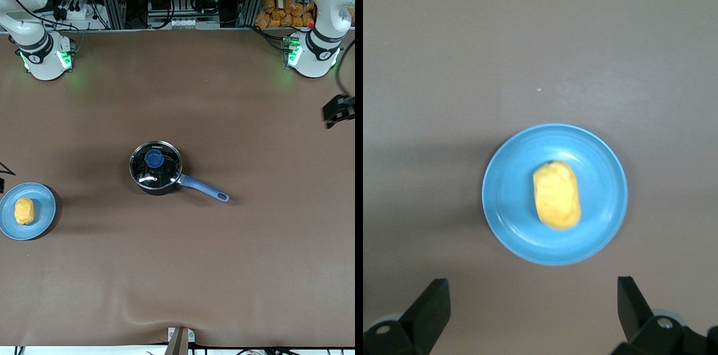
Please tell me whether the spot at pixel (544, 272) or the potato @ (557, 195) is farther from the camera.
Options: the spot at pixel (544, 272) | the potato @ (557, 195)
Answer: the spot at pixel (544, 272)
please estimate depth for the plate @ (508, 185)
Options: 126.0 centimetres | 40.2 centimetres | 222.9 centimetres | 71.2 centimetres
Answer: 40.2 centimetres
In this picture, how far from the camera is the spot at pixel (444, 218)?
Options: 42.0 centimetres | 19.9 centimetres | 29.0 centimetres
Answer: 42.0 centimetres
Find the depth of the spot at pixel (427, 164).
Options: 19.4 centimetres | 40.7 centimetres
Answer: 40.7 centimetres
Give me the depth of the spot at pixel (567, 194).
Options: 36.1 centimetres | 19.8 centimetres
Answer: 36.1 centimetres
Quick one: depth of the spot at pixel (516, 252)?
Options: 19.5 centimetres | 9.3 centimetres | 40.8 centimetres | 4.5 centimetres
Answer: 40.8 centimetres
